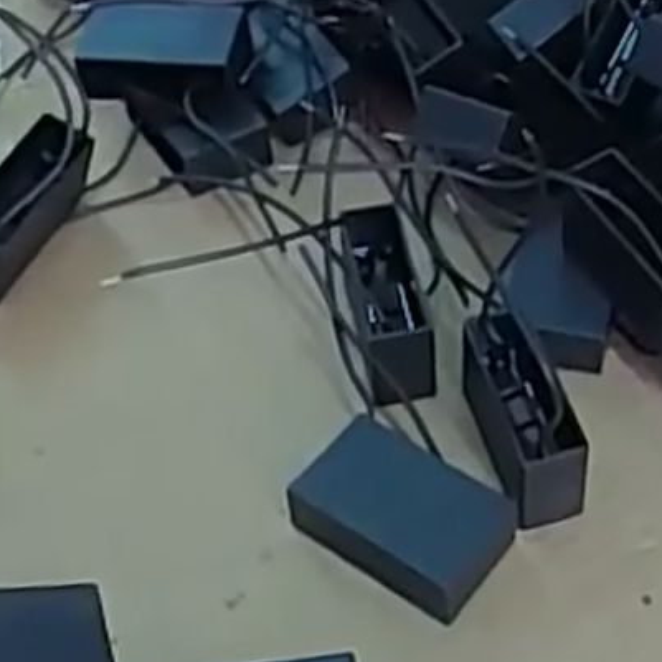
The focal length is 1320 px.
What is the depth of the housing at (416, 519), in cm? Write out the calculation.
Opposite edges: (315, 457), (491, 571)
Actual size ≈ 5.1 cm
Size in the image = √((491 − 315)² + (571 − 457)²) = 210 px
Distance = focal length × actual size ÷ size in the image = 1320 × 5.1 ÷ 210 = 32.1 cm
